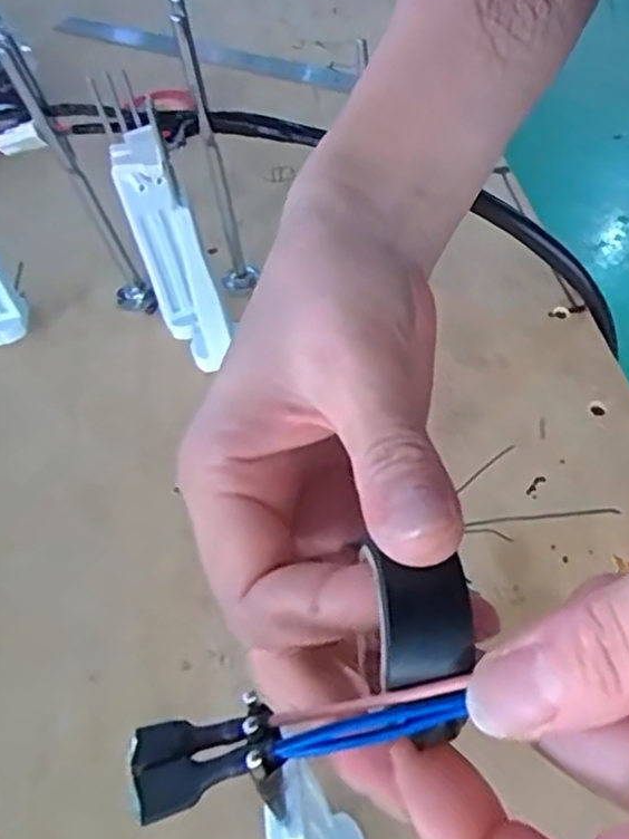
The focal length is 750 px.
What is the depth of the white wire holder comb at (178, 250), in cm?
35.4
